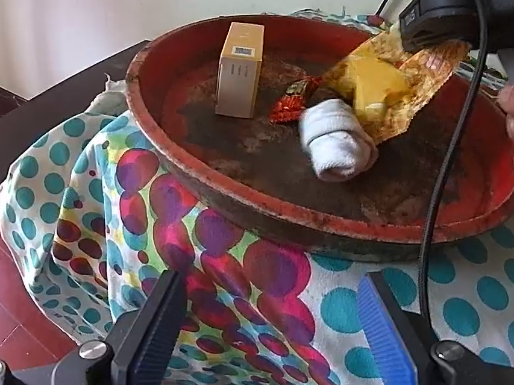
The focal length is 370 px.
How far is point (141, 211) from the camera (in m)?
0.22
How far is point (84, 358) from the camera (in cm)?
6.6
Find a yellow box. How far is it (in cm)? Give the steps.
Position in the image: (238, 76)
Opposite edges: (218, 67), (260, 71)
Size in the image = √((260 - 218)² + (71 - 67)²) = 42 px
Actual size ≈ 3.0 cm
Depth = focal length · actual size / size in the image = 370 · 3.0 / 42 = 26.4 cm
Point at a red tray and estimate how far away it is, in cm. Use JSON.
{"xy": [248, 168], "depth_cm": 23.9}
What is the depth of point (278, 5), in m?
0.62
